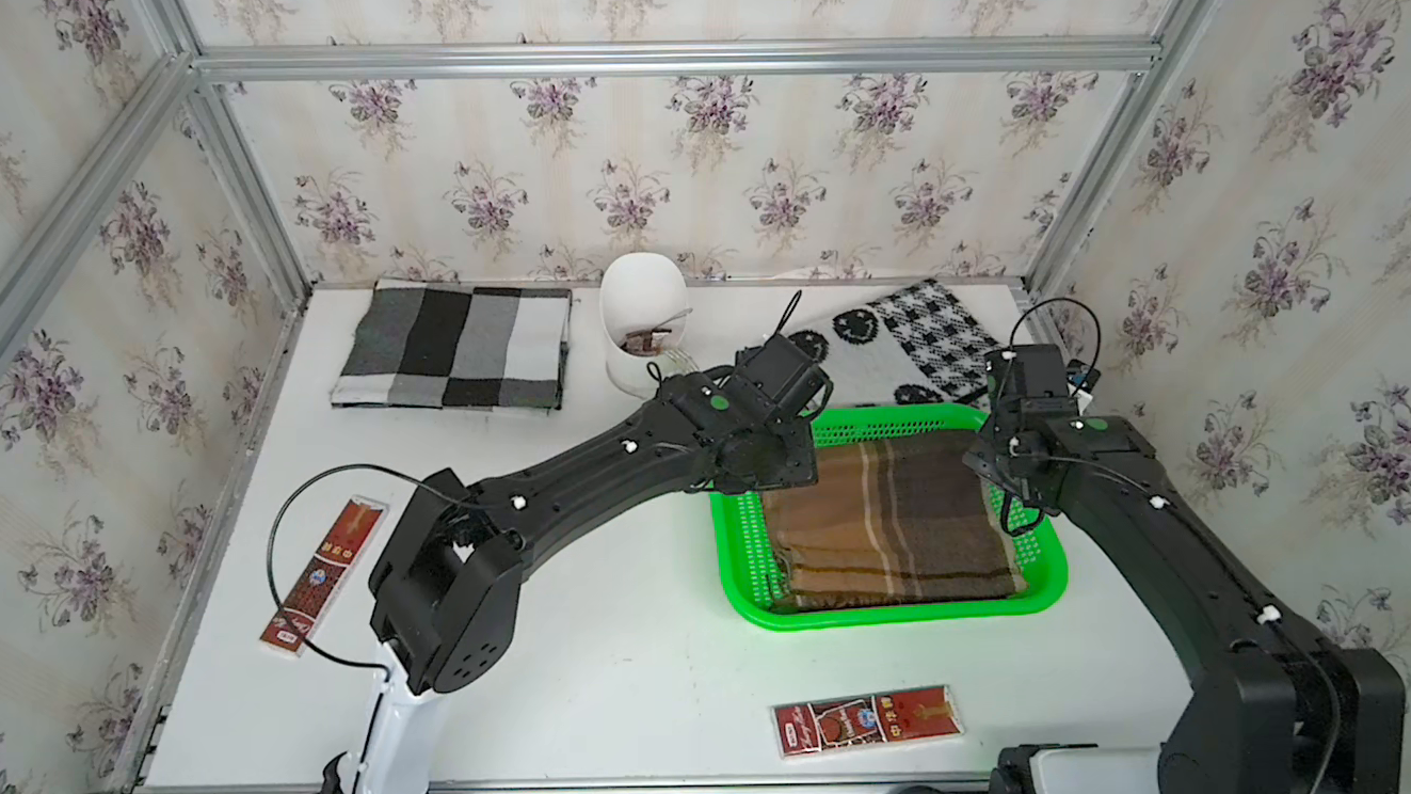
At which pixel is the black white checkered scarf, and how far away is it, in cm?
(417, 345), 112.2 cm
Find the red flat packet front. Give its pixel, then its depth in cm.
(917, 713), 80.9 cm
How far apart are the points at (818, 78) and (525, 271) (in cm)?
53.1
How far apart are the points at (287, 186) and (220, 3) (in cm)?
26.1
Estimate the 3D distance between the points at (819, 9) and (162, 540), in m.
1.025
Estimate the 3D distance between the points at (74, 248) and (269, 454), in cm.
39.2
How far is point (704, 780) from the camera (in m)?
0.795
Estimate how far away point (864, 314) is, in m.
1.115
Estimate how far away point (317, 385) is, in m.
1.108
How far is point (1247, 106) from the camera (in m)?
0.877
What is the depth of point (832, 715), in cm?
80.8
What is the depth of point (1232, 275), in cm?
89.6
